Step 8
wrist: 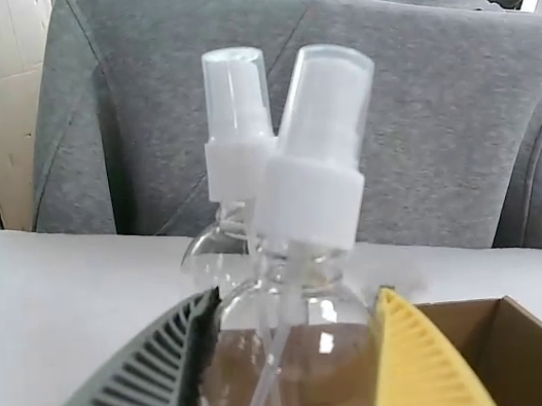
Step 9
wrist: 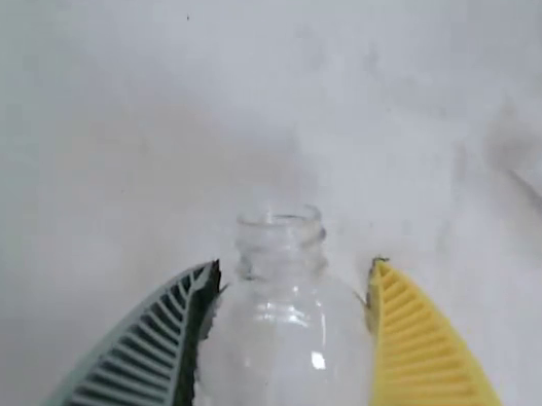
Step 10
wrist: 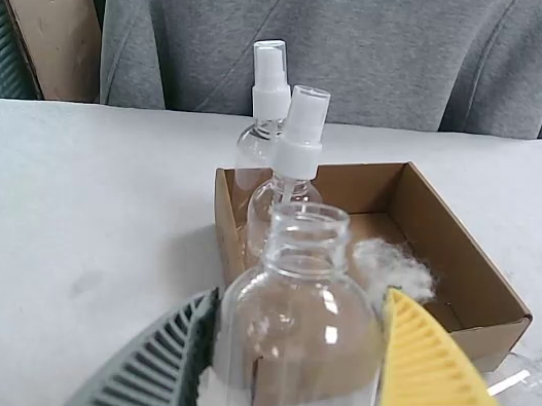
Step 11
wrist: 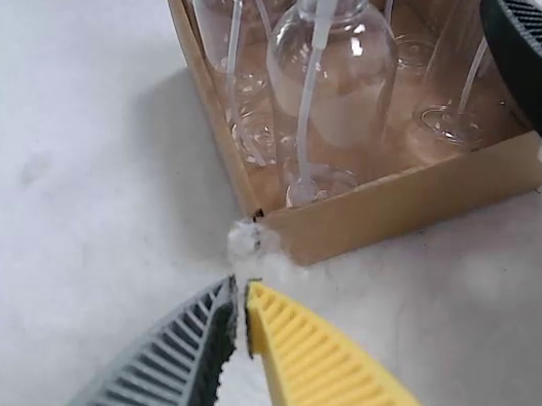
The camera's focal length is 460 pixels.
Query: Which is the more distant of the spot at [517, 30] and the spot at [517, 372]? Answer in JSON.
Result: {"value": "spot at [517, 372]"}
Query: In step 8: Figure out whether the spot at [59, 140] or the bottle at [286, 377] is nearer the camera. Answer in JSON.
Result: {"value": "bottle at [286, 377]"}
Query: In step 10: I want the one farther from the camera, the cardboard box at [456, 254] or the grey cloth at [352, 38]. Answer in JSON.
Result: {"value": "grey cloth"}
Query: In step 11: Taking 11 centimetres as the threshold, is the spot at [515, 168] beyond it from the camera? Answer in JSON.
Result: {"value": true}
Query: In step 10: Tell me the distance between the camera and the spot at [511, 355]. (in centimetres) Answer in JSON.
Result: {"value_cm": 29.6}
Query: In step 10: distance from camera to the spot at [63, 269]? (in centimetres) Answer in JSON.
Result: {"value_cm": 31.2}
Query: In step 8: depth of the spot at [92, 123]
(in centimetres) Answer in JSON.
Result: {"value_cm": 35.1}
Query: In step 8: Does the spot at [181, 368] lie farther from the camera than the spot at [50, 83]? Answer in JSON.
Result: {"value": false}
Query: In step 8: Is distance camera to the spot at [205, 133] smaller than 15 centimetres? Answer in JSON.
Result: {"value": false}
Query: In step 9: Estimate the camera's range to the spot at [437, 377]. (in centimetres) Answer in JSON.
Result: {"value_cm": 9.1}
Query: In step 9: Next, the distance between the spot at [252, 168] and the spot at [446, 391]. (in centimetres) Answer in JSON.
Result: {"value_cm": 10.3}
